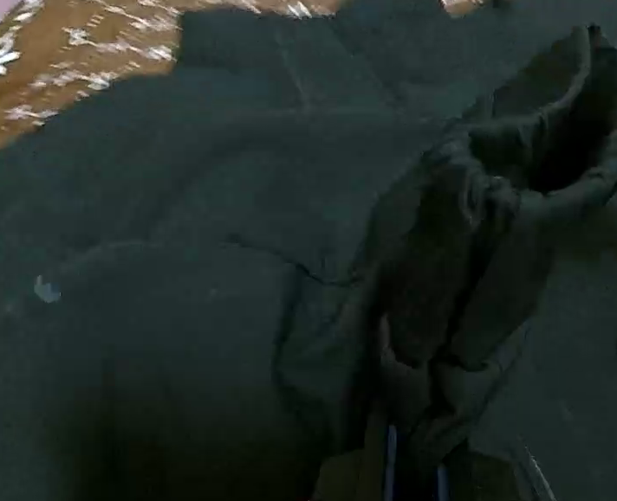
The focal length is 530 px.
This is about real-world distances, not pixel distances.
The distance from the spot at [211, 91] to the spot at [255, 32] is 3 in.
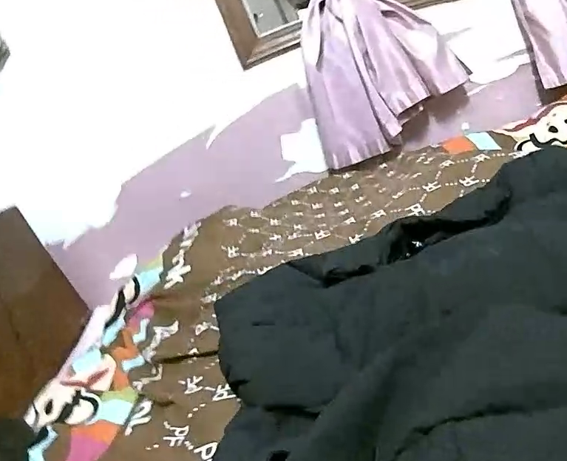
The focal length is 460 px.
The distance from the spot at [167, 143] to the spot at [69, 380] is 32 in.
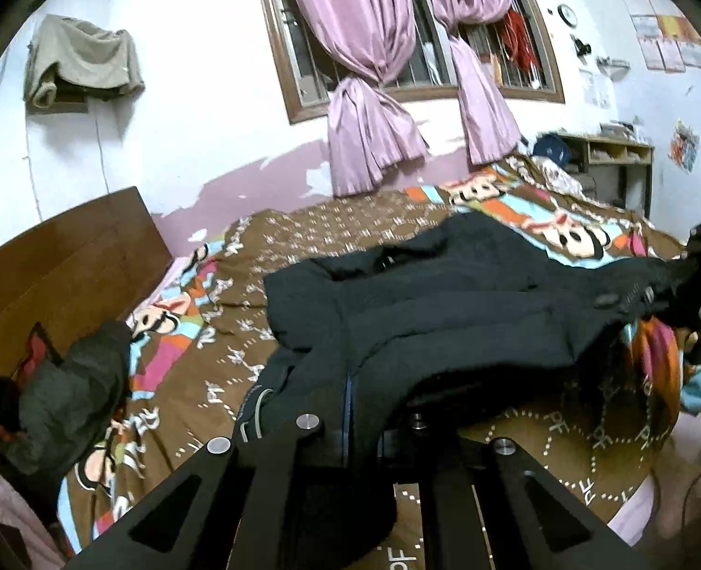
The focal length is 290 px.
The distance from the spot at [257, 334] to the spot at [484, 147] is 56 in.
